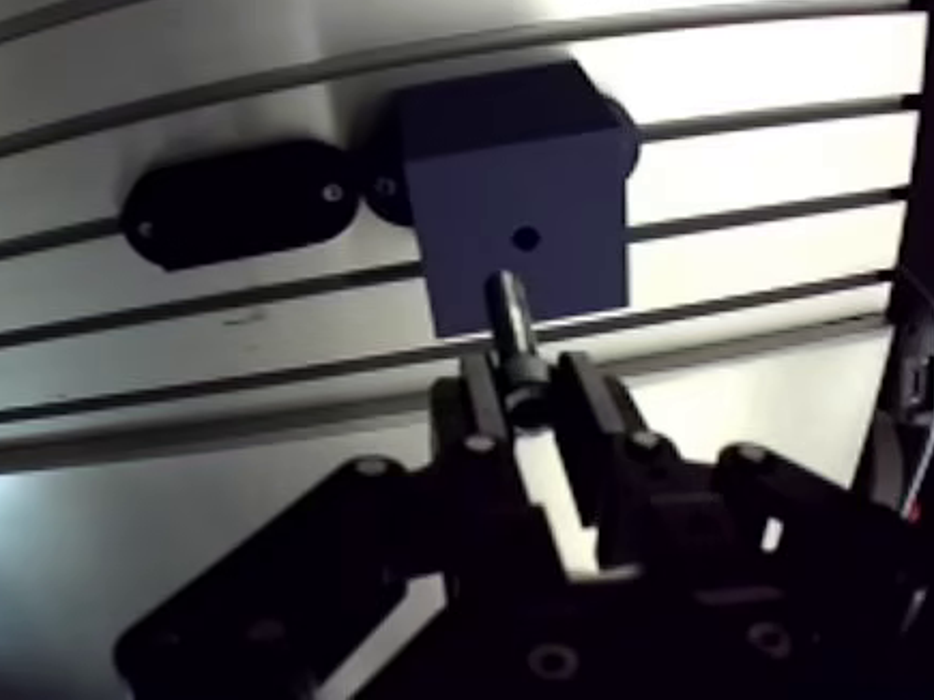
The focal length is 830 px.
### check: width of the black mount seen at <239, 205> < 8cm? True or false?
true

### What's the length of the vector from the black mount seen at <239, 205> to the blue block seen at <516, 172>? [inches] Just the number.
4.8

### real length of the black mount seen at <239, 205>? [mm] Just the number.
104

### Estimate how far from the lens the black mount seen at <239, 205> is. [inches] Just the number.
13.2

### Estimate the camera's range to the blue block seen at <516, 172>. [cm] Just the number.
26.9

